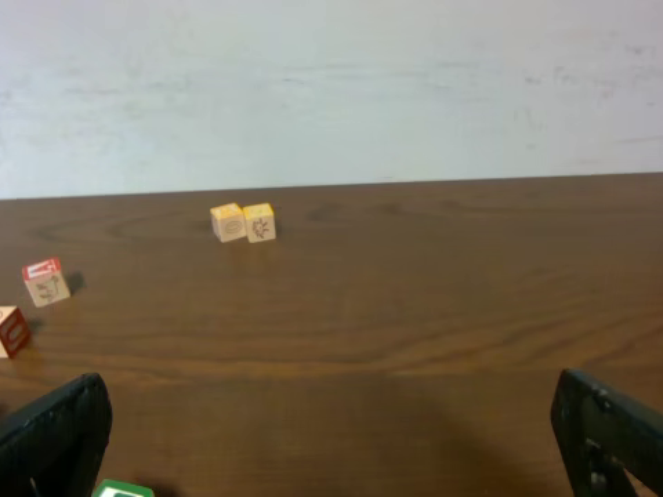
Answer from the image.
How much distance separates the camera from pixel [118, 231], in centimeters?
52.5 cm

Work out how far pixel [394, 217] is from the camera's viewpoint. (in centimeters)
53.4 cm

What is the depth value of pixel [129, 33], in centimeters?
51.9 cm

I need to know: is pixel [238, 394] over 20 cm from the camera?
Yes

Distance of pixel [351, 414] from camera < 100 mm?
No

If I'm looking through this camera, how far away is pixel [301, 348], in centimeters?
34.7 cm

